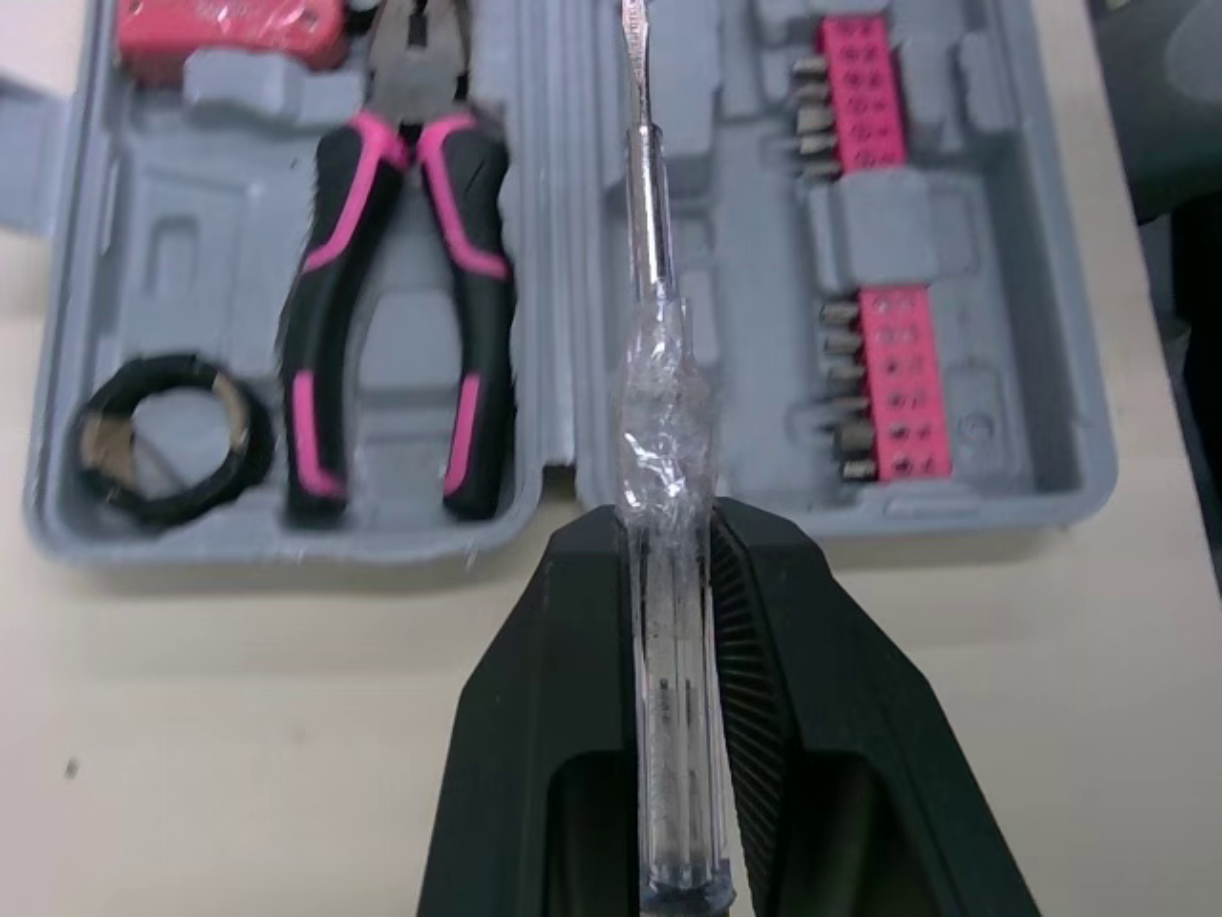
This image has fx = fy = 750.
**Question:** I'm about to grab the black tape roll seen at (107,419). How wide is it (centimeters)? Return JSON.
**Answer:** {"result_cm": 4.1}

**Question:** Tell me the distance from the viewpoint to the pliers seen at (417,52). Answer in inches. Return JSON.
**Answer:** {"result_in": 7.8}

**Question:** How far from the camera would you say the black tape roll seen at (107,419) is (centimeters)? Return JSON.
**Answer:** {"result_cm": 18.1}

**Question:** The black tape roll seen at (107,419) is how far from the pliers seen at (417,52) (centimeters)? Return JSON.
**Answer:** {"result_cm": 12.3}

